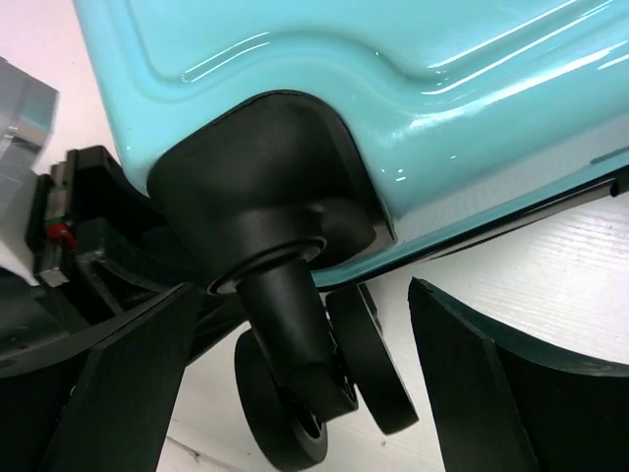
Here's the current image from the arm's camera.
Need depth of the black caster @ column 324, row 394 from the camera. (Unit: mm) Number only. 132
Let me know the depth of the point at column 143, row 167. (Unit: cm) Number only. 11.8
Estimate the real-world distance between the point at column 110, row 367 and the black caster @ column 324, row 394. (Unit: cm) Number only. 7.0
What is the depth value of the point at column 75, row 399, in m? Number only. 0.075
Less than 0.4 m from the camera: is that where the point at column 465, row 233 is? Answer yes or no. Yes
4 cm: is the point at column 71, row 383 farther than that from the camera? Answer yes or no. Yes
